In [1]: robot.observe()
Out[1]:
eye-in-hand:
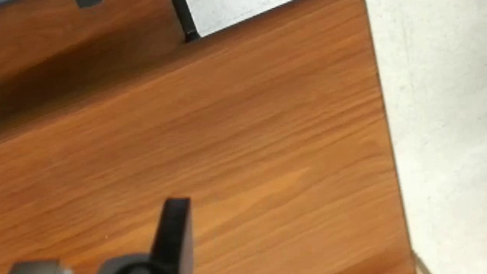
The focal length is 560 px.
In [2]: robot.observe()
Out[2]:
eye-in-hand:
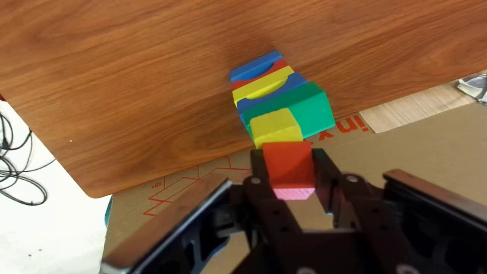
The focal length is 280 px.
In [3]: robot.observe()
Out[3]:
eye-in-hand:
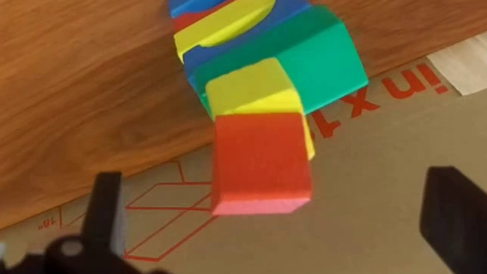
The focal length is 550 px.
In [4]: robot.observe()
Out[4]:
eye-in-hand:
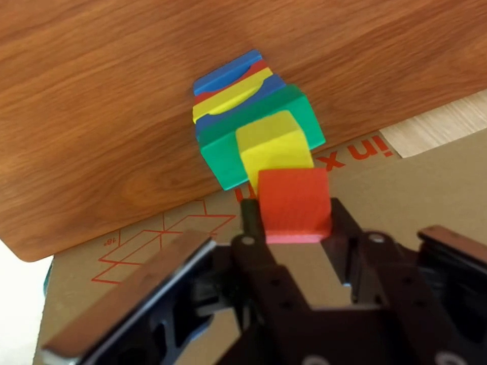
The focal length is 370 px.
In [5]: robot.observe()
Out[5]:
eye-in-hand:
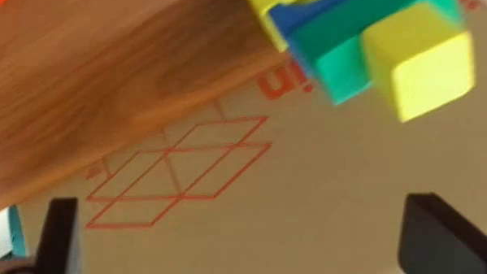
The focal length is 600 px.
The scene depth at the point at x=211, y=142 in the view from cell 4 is 20 centimetres.
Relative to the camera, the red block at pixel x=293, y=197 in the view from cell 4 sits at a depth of 16 centimetres.
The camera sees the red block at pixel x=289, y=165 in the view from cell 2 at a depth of 16 centimetres.
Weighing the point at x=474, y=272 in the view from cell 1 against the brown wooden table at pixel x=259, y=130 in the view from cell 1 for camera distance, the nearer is the brown wooden table at pixel x=259, y=130 in the view from cell 1.
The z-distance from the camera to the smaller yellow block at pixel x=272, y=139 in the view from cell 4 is 17 centimetres.
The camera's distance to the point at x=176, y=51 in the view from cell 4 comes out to 30 centimetres.
